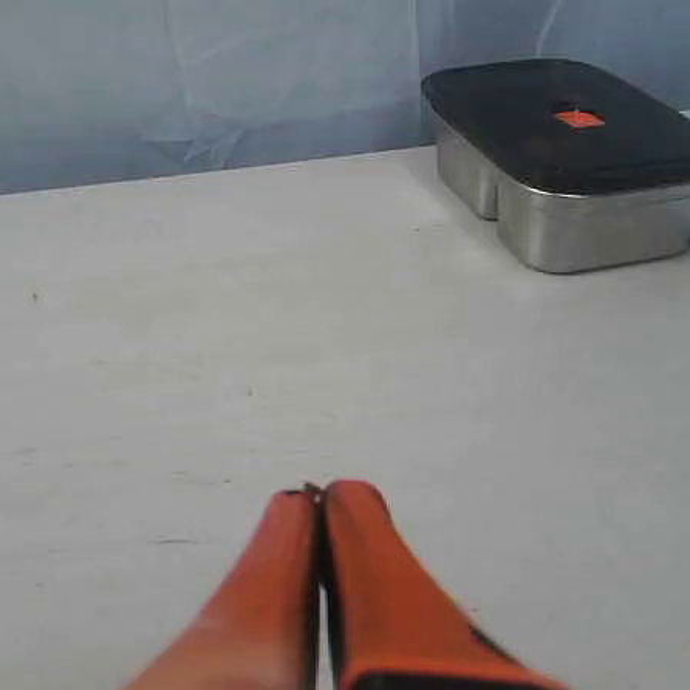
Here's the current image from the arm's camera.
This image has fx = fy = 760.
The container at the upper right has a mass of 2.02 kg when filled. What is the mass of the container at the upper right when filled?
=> 2.02 kg
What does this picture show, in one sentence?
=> A metal container with a black lid sits on a pale tabletop in front of a bluish sheet, with orange gripper fingers at the bottom.
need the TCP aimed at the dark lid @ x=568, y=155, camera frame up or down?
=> up
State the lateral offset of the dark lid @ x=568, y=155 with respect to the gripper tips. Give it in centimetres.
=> 16.4 right
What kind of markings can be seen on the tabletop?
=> It has small dark specks and faint scratch-like streaks.
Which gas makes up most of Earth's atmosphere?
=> Nitrogen
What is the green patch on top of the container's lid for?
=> The patch is orange-red, not green.
